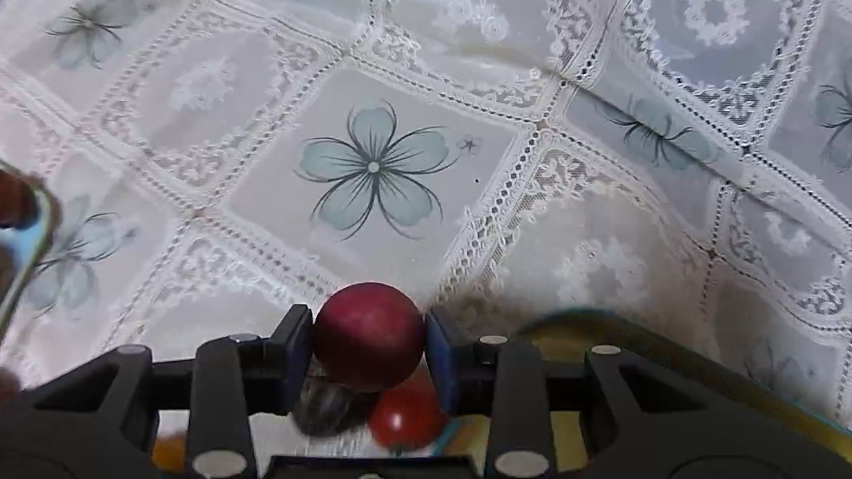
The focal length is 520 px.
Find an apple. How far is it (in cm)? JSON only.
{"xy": [370, 335], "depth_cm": 12.6}
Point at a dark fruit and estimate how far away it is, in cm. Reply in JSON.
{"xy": [6, 203], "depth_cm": 25.8}
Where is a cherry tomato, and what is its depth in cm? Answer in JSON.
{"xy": [404, 422], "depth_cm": 17.8}
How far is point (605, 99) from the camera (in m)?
0.266
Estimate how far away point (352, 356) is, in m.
0.126
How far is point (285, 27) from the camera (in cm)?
32.0
